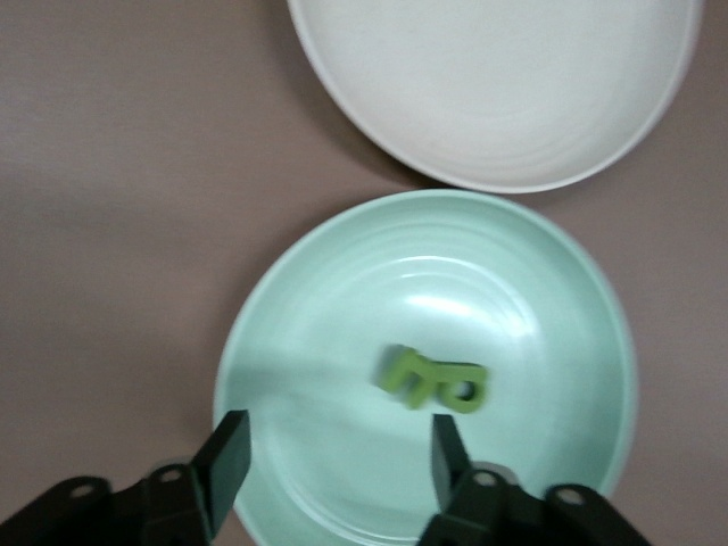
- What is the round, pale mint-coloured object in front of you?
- A plate
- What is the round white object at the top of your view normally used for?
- Holding or serving food
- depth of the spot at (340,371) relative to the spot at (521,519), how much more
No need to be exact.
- 4 inches
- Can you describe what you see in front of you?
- Two round dishes, one white and one pale mint green, sit next to each other on a plain brownish surface. A small green, key-like piece with a hole in one end lies on the mint dish. The black fingers of your gripper reach in from the bottom of the view.
